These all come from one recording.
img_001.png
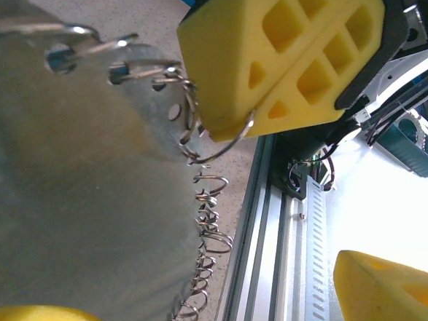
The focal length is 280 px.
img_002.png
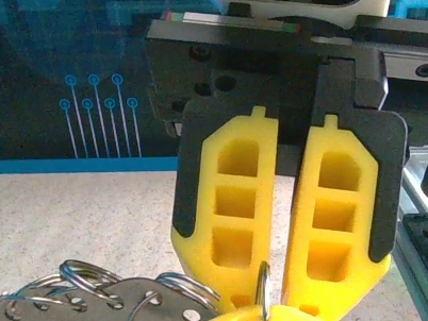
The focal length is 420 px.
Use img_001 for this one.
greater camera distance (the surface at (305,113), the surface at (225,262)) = surface at (225,262)
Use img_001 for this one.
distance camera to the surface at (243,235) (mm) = 343
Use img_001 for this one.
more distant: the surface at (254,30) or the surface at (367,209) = surface at (367,209)
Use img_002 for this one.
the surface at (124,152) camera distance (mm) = 730
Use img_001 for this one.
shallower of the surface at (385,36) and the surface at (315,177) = surface at (385,36)
